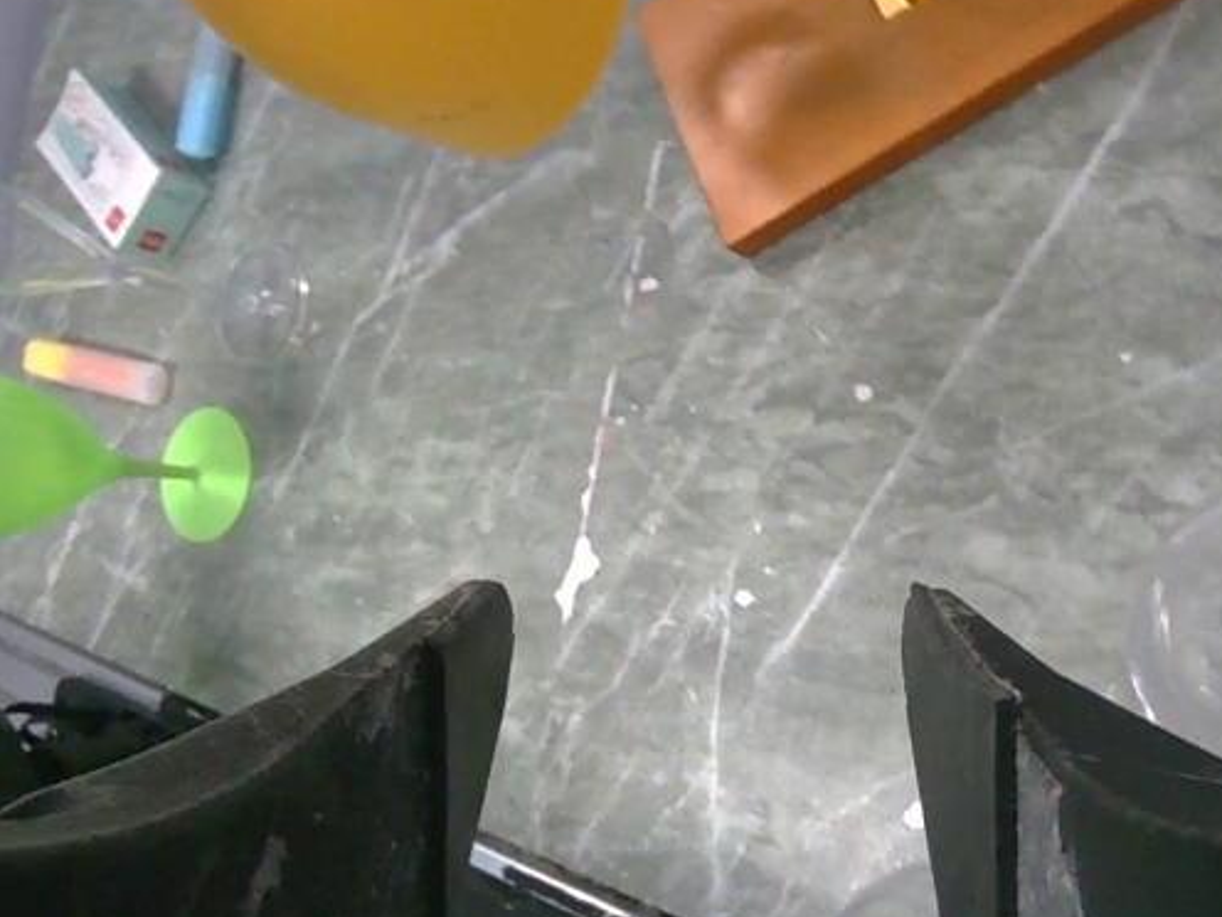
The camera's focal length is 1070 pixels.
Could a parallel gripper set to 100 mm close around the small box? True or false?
True
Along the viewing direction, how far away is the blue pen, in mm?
591 mm
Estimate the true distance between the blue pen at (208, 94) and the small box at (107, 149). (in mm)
69 mm
